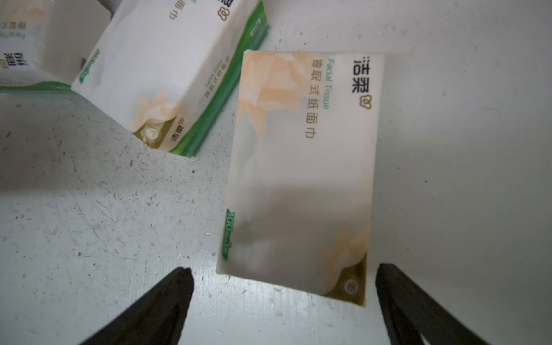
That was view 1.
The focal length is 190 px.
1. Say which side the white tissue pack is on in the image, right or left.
Left.
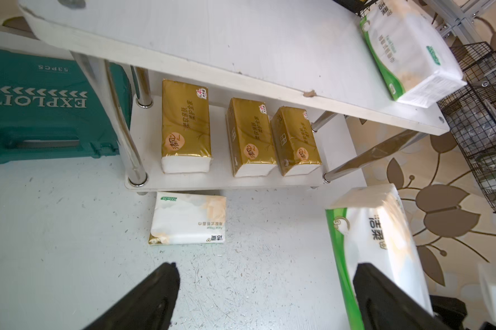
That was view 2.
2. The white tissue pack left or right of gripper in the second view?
Right.
